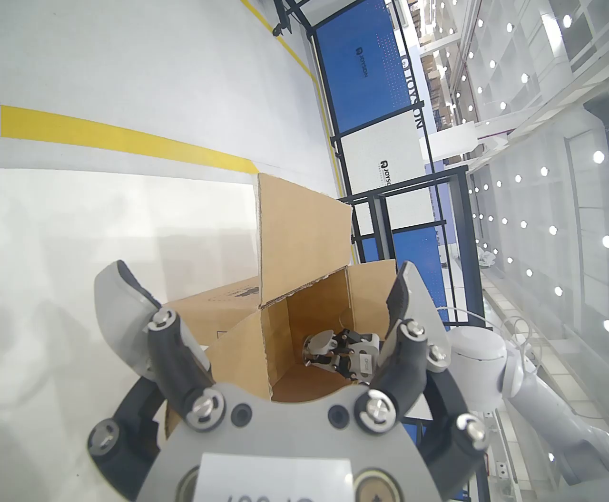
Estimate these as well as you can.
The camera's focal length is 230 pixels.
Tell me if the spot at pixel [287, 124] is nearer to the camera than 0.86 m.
no
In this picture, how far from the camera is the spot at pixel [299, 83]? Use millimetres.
Approximately 2445 mm.
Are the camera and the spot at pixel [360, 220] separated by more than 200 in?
no
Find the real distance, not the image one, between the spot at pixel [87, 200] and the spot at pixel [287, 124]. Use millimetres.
That's roughly 2127 mm.
